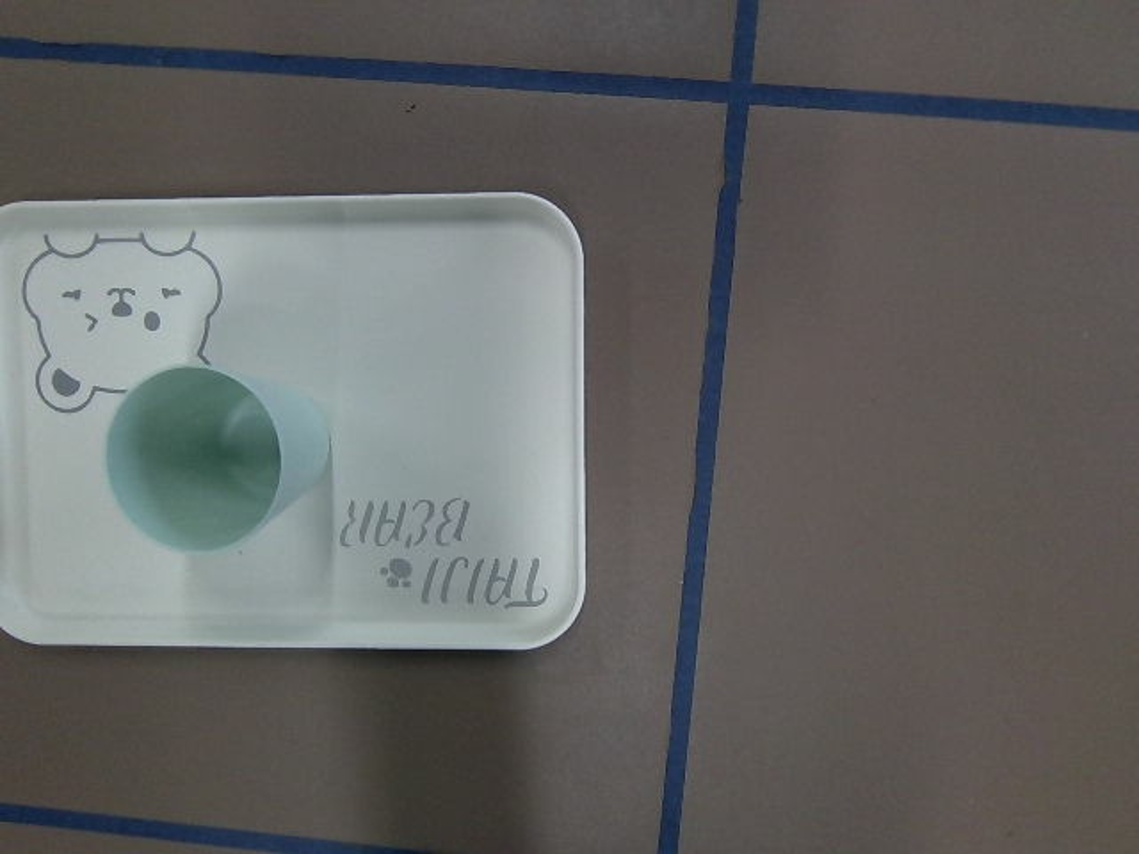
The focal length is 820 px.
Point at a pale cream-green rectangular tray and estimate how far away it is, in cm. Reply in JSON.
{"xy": [461, 356], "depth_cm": 40.6}
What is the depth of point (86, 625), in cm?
41.9
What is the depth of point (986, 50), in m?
0.389
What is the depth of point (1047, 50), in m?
0.388
